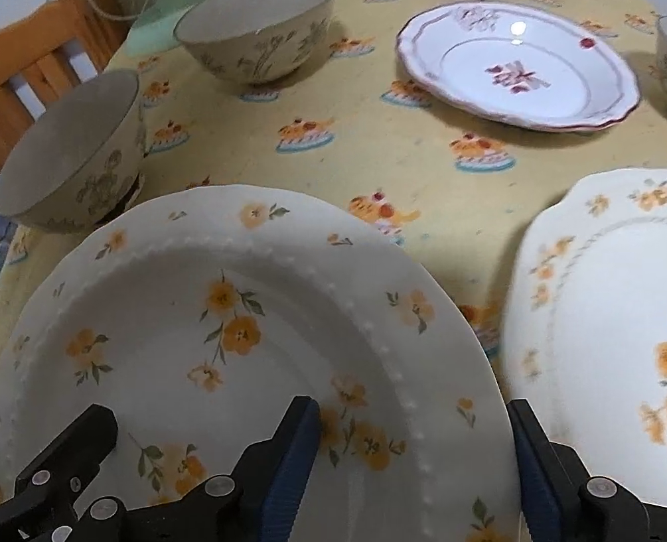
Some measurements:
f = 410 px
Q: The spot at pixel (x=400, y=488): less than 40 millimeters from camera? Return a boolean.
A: false
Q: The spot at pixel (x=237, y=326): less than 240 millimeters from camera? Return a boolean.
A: true
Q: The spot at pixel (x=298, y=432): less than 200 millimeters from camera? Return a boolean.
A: true
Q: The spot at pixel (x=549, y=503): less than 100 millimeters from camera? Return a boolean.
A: true
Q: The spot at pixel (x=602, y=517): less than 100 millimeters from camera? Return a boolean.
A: true
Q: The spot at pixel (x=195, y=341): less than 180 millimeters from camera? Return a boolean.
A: true
